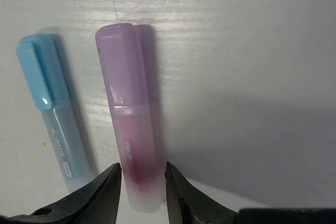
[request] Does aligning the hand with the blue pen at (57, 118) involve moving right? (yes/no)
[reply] no
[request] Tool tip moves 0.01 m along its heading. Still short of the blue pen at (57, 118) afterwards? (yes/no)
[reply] yes
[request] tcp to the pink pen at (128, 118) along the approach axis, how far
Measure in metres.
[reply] ~0.013 m
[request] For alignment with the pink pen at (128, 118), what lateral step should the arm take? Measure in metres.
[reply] left: 0.007 m
